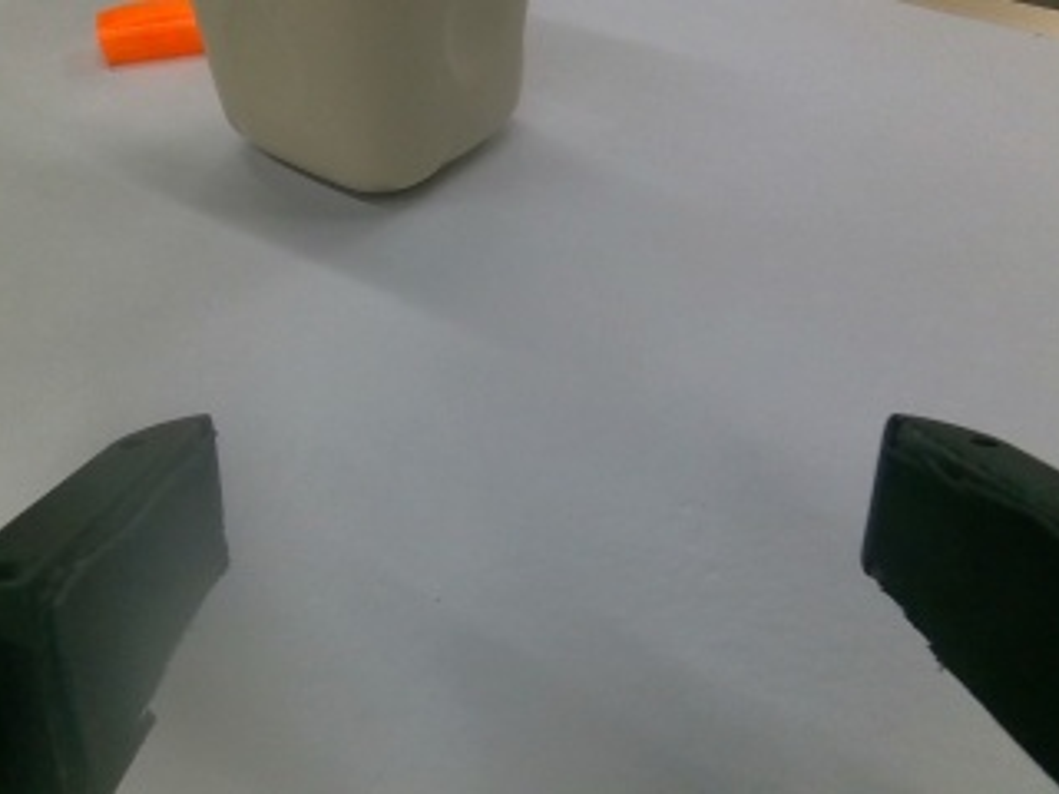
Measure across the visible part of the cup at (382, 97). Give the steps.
Physical span ~ 9.4 cm
Edge pixels: (220, 97), (517, 97)
Apparent span = 517 - 220 = 297 px
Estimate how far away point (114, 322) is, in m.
0.188
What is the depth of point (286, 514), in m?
0.151
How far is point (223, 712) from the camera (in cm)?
12.5
